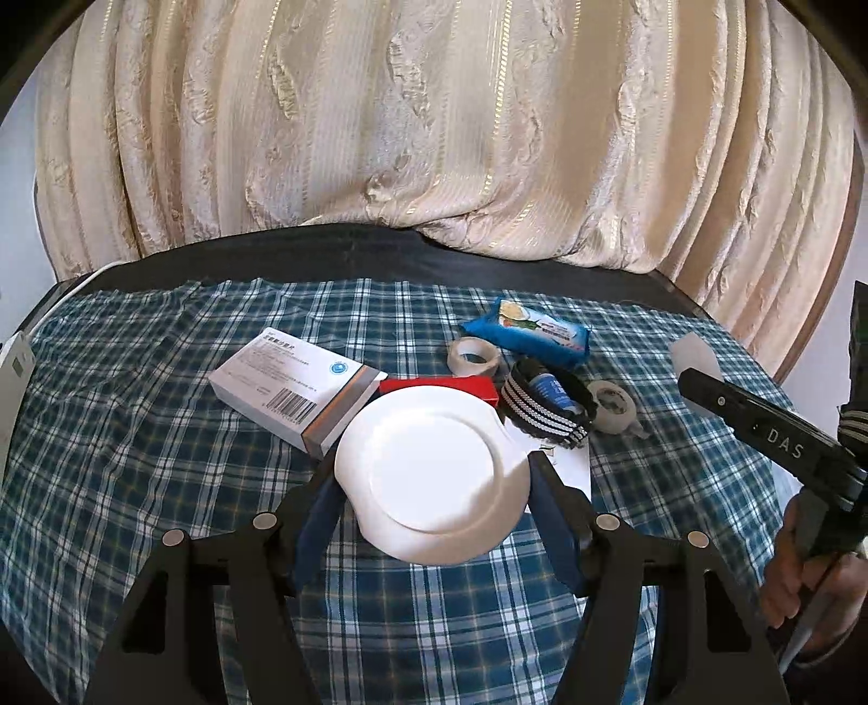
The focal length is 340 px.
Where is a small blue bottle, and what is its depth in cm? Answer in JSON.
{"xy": [553, 390], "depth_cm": 18.7}
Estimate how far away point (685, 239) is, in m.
0.49
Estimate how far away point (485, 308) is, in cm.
31.4
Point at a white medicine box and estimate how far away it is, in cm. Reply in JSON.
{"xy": [299, 388], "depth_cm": 18.1}
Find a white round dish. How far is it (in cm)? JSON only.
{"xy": [429, 461], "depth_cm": 10.2}
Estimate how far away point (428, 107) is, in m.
0.31
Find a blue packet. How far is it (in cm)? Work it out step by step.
Position in the image: (529, 331)
Edges: (481, 316), (589, 353)
Size in pixels = √((589 - 481)² + (353 - 316)²) = 114 px
Actual size ≈ 9.4 cm
Distance = focal length · actual size / size in pixels = 340 · 9.4 / 114 = 28.0 cm
